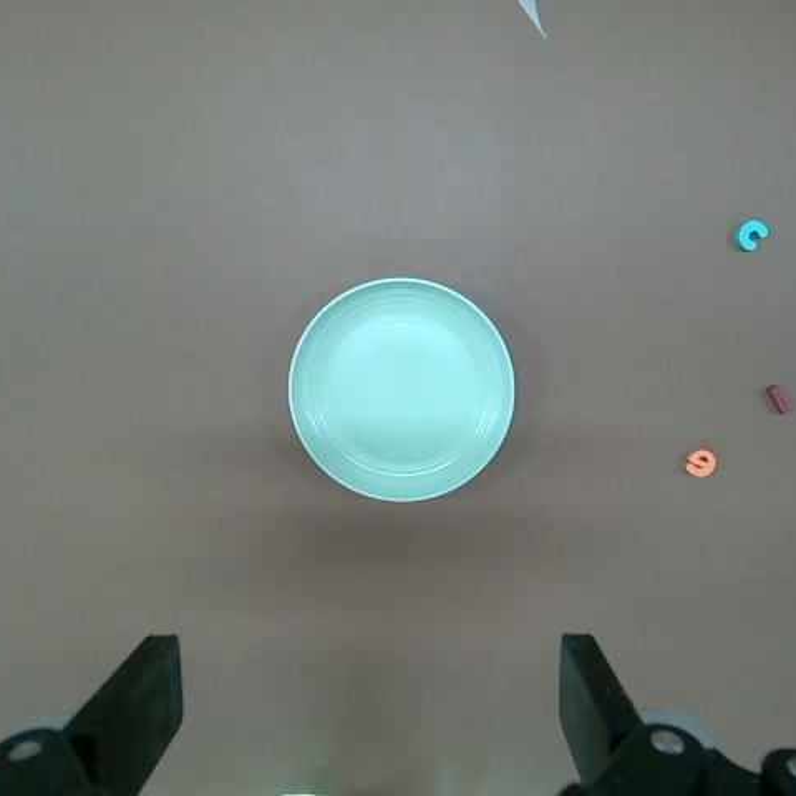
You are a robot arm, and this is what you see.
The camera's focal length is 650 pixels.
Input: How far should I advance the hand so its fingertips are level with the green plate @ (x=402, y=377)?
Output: 41.8 cm
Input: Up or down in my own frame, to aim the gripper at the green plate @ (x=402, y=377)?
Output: Up
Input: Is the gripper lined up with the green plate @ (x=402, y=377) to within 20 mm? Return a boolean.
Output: False
